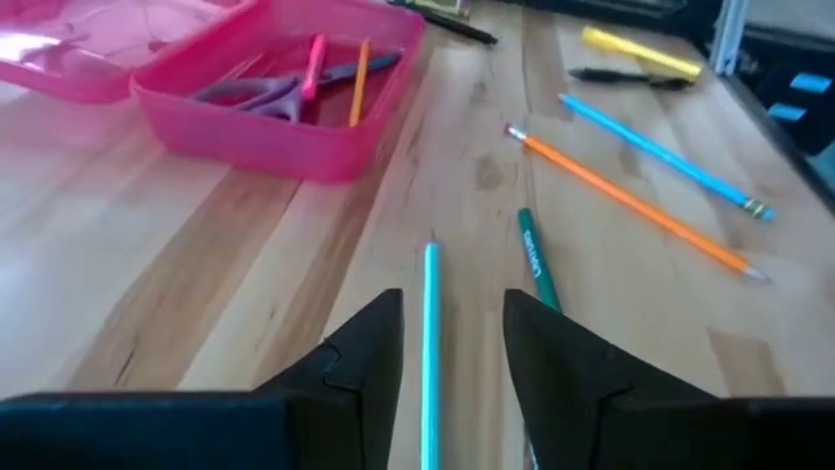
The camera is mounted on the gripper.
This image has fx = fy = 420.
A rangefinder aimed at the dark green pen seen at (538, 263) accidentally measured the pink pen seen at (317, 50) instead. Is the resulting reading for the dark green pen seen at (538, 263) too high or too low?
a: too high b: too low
a
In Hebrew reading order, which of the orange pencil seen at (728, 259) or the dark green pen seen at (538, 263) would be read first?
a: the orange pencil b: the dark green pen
a
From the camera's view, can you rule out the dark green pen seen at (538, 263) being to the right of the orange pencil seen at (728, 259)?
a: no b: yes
b
